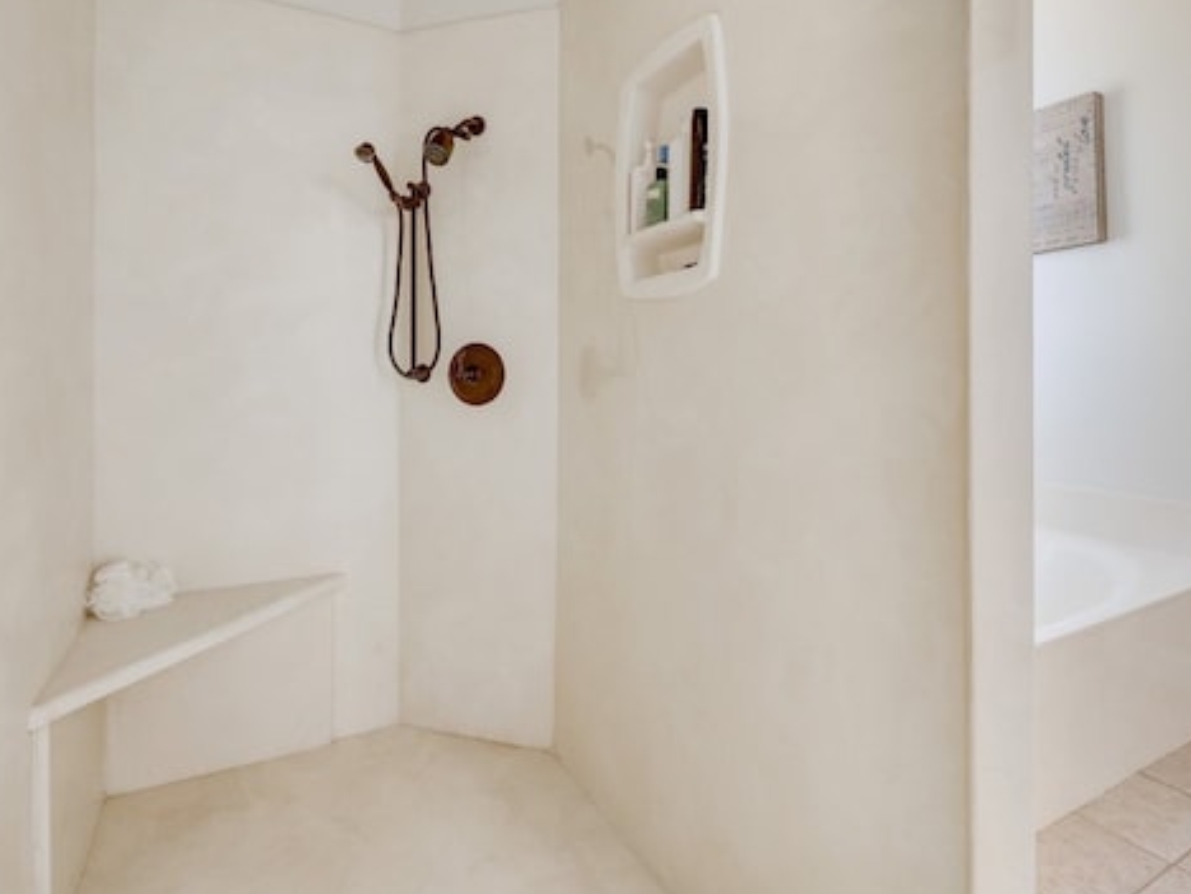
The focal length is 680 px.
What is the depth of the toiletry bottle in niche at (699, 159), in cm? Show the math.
Edges: (699, 107), (698, 210)
Physical size ≈ 19.6 cm
Apparent size = √((699 - 698)² + (210 - 107)²) = 103 px
Depth = focal length × physical size / apparent size = 680 × 19.6 / 103 = 129.4 cm
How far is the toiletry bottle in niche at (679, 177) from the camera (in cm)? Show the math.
Edges: (681, 124), (681, 218)
Physical size ≈ 18.3 cm
Apparent size = 218 - 124 = 94 px
Depth = focal length × physical size / apparent size = 680 × 18.3 / 94 = 132.4 cm
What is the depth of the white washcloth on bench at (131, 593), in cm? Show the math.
Edges: (85, 597), (175, 580)
Physical size ≈ 21.7 cm
Apparent size = √((175 - 85)² + (597 - 580)²) = 92 px
Depth = focal length × physical size / apparent size = 680 × 21.7 / 92 = 160.4 cm
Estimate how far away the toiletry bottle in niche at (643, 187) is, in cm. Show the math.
Edges: (647, 141), (645, 228)
Physical size ≈ 18.8 cm
Apparent size = √((647 - 645)² + (228 - 141)²) = 87 px
Depth = focal length × physical size / apparent size = 680 × 18.8 / 87 = 146.9 cm
